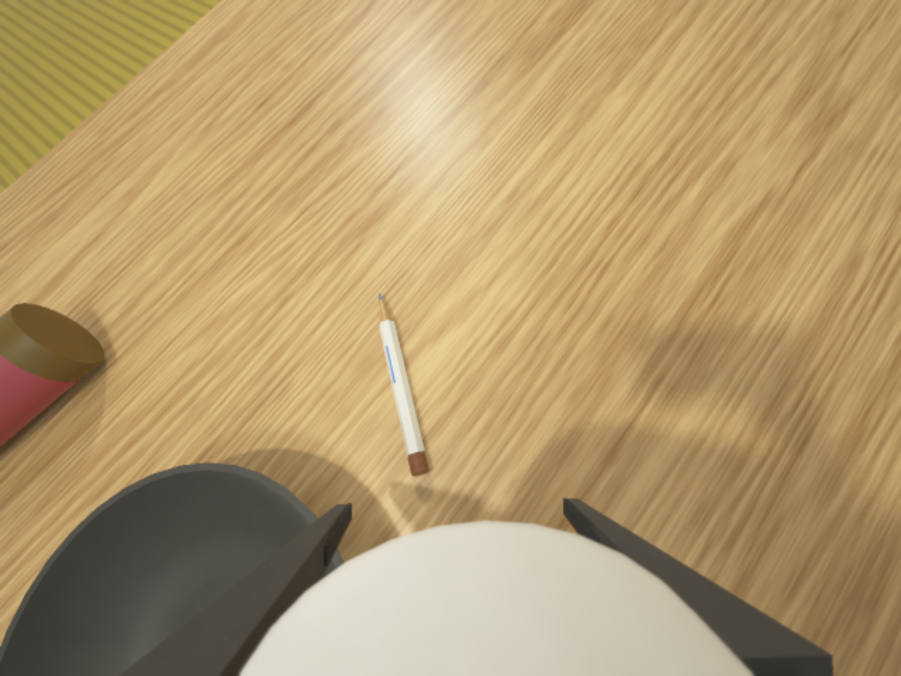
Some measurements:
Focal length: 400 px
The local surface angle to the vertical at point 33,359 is 33°.
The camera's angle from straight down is 23°.
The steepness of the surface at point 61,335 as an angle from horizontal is 90°.
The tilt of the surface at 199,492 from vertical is 34°.
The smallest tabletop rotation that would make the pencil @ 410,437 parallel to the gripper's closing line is 76°.
